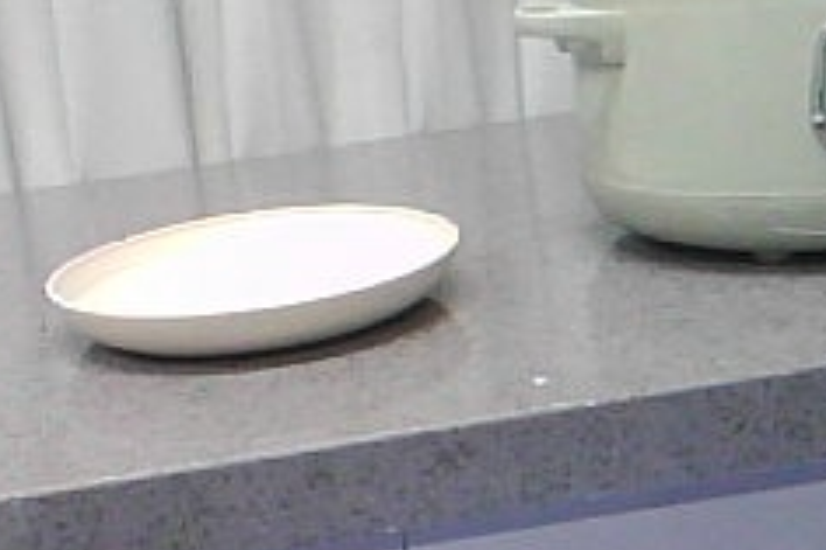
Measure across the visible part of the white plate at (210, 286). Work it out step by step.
Physical span ≈ 18.7 cm
Endpoints: (59, 305), (451, 256)
Span in pixels = √((451 − 59)² + (305 − 256)²) = 395 px
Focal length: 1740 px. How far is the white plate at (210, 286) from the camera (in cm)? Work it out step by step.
Depth = focal length × physical span ÷ span in pixels = 1740 × 18.7 ÷ 395 = 82.4 cm
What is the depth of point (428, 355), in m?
0.736
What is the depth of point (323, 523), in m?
0.652
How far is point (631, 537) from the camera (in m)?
0.680
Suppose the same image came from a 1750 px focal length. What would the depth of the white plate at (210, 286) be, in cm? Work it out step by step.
Depth = focal length × physical span ÷ span in pixels = 1750 × 18.7 ÷ 395 = 82.8 cm
